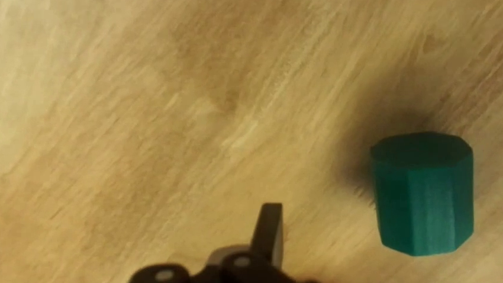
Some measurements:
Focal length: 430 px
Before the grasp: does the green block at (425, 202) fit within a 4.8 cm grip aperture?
yes
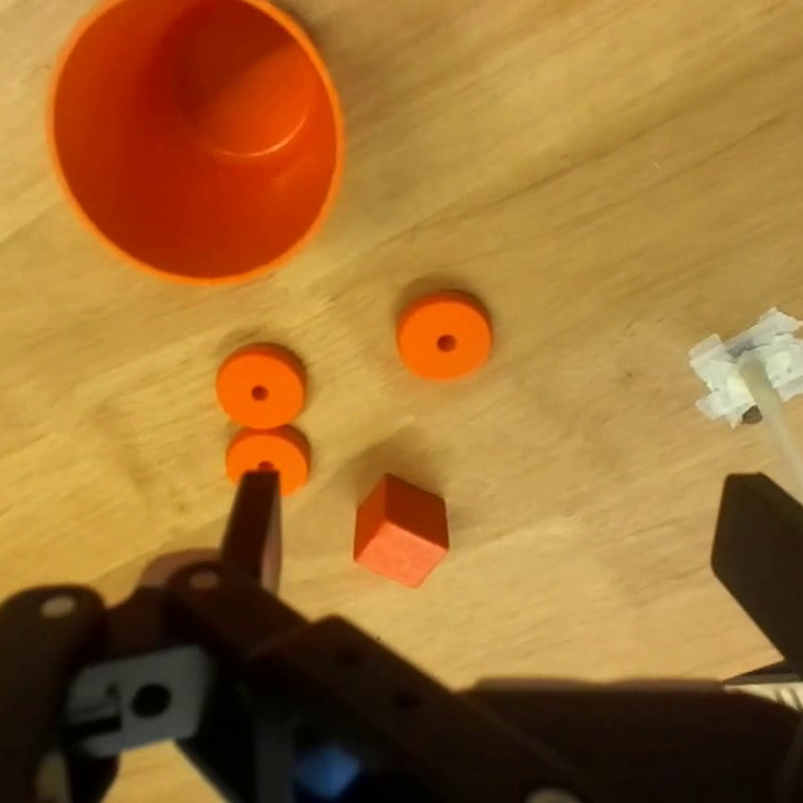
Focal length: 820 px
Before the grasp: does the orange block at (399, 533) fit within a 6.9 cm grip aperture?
yes
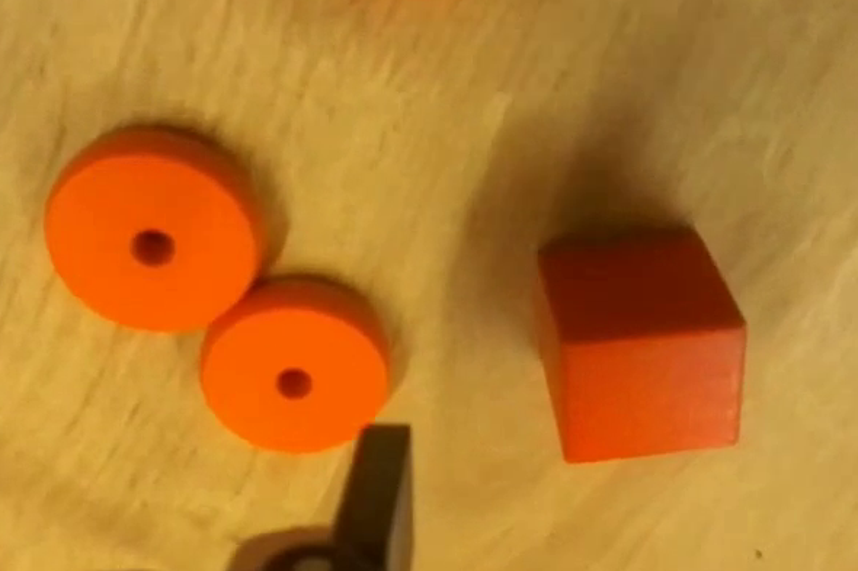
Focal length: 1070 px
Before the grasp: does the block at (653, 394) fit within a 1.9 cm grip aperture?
no
